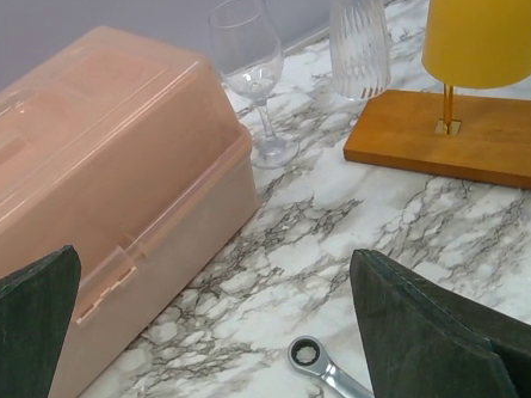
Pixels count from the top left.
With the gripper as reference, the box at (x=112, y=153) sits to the left.
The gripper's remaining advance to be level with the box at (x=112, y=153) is 193 mm.
